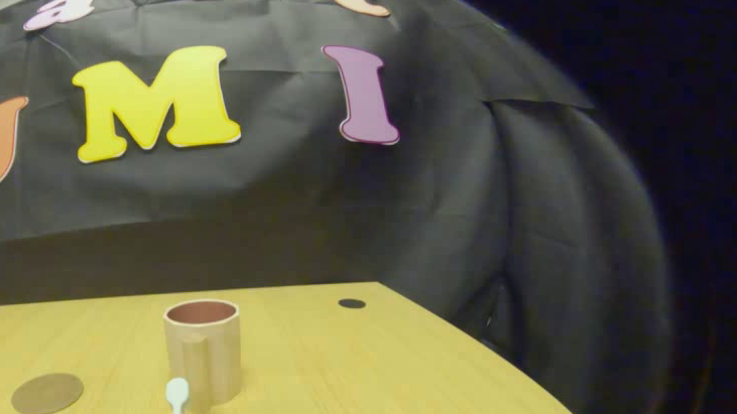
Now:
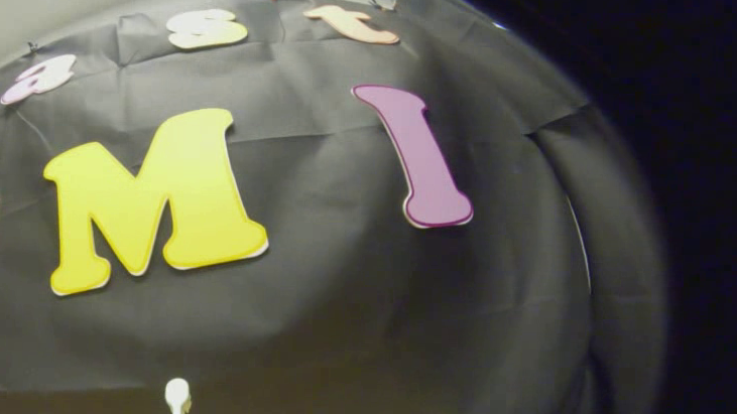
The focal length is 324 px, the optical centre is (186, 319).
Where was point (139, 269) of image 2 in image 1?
[148, 145]
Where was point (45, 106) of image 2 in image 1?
[70, 32]
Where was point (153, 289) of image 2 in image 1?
[158, 159]
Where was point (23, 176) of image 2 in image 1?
[50, 83]
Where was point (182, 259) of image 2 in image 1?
[180, 140]
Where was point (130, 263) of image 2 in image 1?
[142, 141]
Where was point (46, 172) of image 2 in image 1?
[75, 80]
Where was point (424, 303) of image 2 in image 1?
[347, 188]
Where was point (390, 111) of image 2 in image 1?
[348, 64]
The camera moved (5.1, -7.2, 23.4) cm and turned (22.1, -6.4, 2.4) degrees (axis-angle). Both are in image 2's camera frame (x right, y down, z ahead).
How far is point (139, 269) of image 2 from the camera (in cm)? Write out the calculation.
Match in image 1: (148, 145)
Lens distortion: too large to triangulate
Depth ~ 47.2 cm
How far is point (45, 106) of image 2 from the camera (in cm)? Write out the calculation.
Match in image 1: (70, 32)
Lens distortion: too large to triangulate
Depth ~ 53.7 cm
